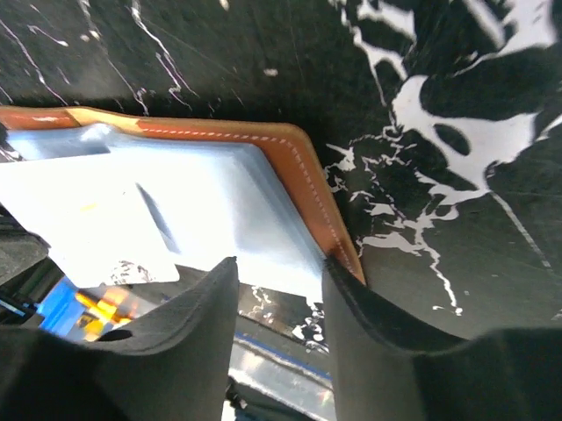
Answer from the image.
Tell me how far it is between point 551,305 and point 169,174.
Options: 28 mm | 46 mm | 125 mm | 76 mm
125 mm
Which one is more distant from the lens: point 551,305 or point 378,338?
Options: point 378,338 | point 551,305
point 551,305
How far from the camera would you say point 125,83 is?
Options: 118 mm | 80 mm
118 mm
